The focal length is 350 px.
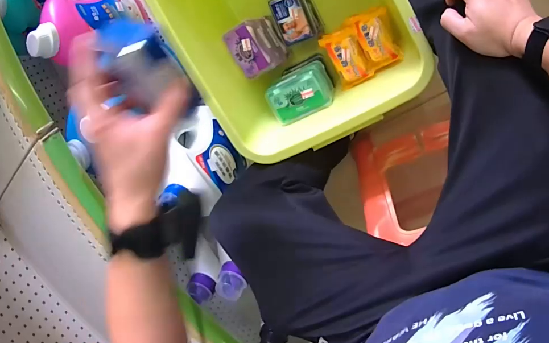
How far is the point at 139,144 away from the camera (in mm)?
275

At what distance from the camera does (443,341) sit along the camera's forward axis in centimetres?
22.4

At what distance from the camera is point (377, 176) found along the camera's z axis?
712mm

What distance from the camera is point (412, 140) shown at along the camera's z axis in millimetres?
715

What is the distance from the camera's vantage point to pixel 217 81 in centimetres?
71.3

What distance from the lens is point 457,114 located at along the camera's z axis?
34.7 centimetres

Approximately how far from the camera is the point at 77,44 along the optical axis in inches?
10.85

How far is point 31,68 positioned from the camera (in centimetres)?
50.0

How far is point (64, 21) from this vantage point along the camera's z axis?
1.580 ft

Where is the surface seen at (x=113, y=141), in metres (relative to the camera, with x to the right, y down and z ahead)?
(-0.137, -0.021, 0.274)
